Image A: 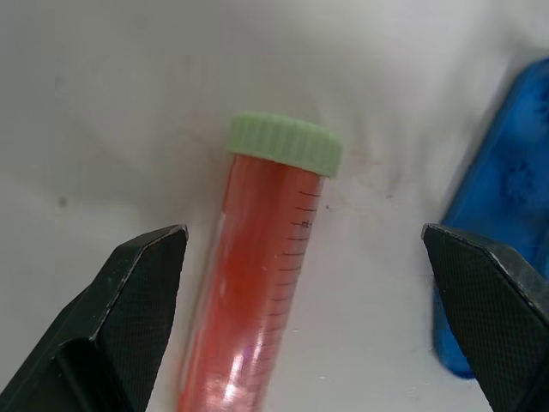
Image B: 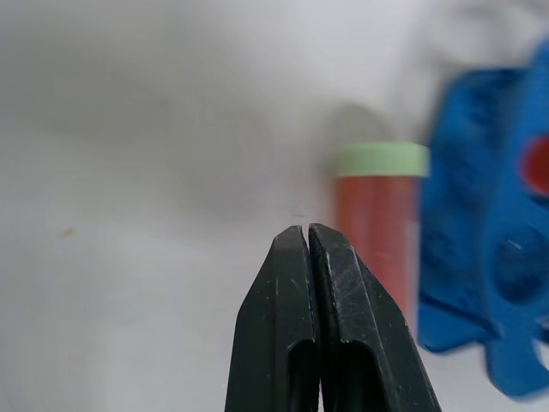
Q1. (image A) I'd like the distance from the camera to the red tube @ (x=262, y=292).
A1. 0.098 m

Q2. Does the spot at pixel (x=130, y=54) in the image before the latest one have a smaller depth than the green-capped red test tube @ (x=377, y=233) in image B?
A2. yes

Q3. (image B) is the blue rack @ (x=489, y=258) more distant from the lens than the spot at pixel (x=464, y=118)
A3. no

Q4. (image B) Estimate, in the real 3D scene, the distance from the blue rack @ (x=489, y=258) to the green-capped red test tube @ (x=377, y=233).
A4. 0.037 m

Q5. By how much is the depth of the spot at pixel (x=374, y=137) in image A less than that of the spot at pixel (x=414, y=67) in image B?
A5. 0.029 m

